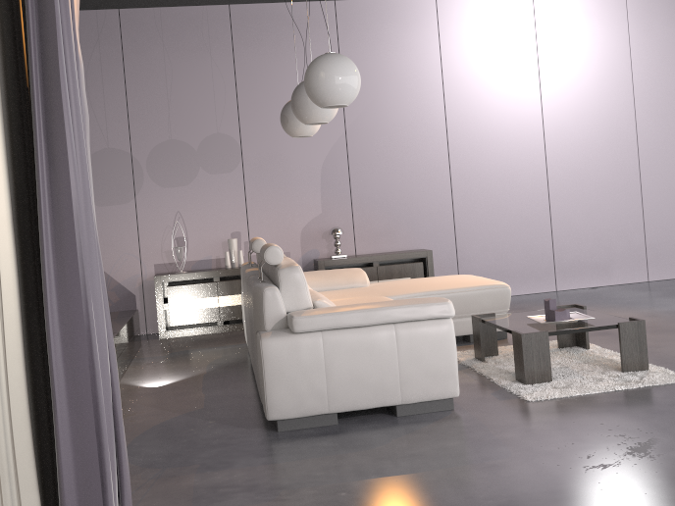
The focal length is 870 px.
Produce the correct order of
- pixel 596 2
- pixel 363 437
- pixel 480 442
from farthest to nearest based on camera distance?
pixel 596 2, pixel 363 437, pixel 480 442

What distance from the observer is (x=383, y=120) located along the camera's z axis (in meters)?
8.34

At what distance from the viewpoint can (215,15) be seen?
8092 mm

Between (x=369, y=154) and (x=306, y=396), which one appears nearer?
(x=306, y=396)

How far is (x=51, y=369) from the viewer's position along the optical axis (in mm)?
2414

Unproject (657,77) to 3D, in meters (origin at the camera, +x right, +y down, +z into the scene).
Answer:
(3.29, -1.80, 8.71)

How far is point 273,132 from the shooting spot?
8205 mm

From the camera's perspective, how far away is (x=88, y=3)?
770 cm

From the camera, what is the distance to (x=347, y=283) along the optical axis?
21.5ft

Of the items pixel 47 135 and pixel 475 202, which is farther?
pixel 475 202

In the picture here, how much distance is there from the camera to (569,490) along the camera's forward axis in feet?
9.63

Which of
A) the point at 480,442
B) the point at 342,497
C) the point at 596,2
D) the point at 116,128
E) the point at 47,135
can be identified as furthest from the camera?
the point at 596,2

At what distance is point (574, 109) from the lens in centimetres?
861

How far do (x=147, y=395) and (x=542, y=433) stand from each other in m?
2.55

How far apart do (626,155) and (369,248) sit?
2818mm

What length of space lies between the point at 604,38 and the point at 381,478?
6.65 metres

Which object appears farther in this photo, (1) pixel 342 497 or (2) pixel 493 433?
(2) pixel 493 433

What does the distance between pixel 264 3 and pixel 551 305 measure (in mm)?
4607

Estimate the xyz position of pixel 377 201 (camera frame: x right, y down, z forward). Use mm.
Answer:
(385, -498, 8367)

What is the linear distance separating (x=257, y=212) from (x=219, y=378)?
9.38ft

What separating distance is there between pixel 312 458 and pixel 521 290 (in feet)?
17.6

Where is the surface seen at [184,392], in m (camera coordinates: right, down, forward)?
(-0.90, 0.83, 5.23)

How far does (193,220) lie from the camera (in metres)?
8.14
